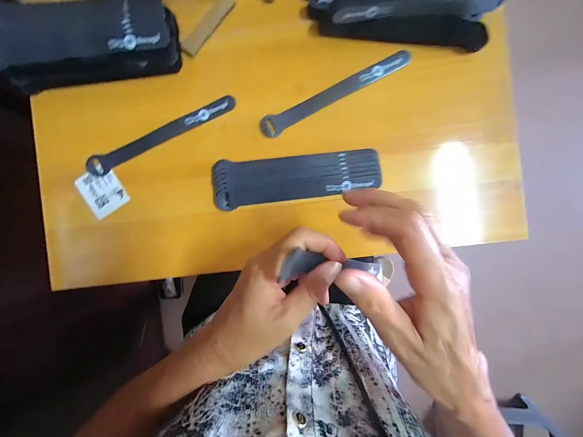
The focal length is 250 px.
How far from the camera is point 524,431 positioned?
78.4cm

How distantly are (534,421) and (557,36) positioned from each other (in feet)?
5.27

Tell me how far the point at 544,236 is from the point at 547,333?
47.0 centimetres

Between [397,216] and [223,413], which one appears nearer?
[397,216]

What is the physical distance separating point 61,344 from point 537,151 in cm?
218.4

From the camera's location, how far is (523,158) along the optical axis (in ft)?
4.97

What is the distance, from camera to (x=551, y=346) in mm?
1142

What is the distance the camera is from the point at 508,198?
31.1 cm

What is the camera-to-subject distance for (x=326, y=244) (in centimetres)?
18.9

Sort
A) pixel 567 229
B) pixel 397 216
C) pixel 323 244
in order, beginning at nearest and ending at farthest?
pixel 397 216, pixel 323 244, pixel 567 229

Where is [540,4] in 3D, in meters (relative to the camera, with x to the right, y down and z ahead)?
(1.142, -0.980, 1.147)

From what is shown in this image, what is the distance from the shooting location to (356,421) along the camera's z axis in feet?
0.67

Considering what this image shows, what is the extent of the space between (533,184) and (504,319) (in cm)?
78.8

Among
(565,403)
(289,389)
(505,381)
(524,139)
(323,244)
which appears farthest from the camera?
(524,139)

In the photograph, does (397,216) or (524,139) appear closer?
(397,216)

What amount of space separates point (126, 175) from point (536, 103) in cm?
195.0

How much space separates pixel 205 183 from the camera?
32.4cm

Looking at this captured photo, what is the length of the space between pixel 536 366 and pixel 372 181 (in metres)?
1.58

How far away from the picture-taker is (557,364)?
110.7cm

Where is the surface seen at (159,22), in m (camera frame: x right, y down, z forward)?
(-0.152, -0.224, 0.286)

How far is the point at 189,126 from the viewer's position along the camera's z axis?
1.035ft

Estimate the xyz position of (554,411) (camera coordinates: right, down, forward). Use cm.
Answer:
(116.0, 85.4, 110.4)
